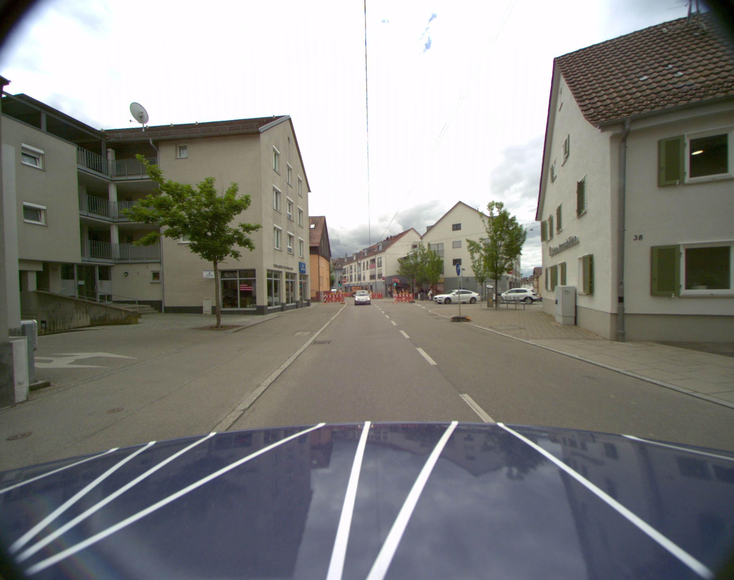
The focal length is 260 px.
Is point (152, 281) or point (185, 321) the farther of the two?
point (152, 281)

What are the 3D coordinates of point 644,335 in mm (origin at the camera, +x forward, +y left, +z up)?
(6217, -6645, -1019)

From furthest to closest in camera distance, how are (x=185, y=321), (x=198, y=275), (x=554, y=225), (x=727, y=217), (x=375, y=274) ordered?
(x=375, y=274) → (x=198, y=275) → (x=185, y=321) → (x=554, y=225) → (x=727, y=217)

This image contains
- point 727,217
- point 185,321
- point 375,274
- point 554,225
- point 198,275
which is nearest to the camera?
point 727,217

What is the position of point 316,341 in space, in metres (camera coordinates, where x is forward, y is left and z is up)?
(8.84, 1.78, -1.66)

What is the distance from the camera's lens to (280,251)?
18617 mm

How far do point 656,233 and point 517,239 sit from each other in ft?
35.4

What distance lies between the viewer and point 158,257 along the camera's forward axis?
18.5 m

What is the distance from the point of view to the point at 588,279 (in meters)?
7.78

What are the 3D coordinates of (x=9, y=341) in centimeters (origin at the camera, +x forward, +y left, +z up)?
(350, 487, -66)

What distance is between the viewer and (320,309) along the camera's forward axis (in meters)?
21.7

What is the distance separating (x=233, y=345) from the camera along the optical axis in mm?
8075

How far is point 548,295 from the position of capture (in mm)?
13558

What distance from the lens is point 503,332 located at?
10171mm

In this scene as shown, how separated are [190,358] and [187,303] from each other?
39.8 ft

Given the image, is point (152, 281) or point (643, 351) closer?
point (643, 351)

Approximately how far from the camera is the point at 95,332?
10613mm

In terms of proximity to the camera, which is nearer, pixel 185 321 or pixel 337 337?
pixel 337 337

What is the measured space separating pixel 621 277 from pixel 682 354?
208 cm

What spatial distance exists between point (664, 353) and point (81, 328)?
21.1m

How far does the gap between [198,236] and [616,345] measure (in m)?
13.6

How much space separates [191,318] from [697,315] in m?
20.2

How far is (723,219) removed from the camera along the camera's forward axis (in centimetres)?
560
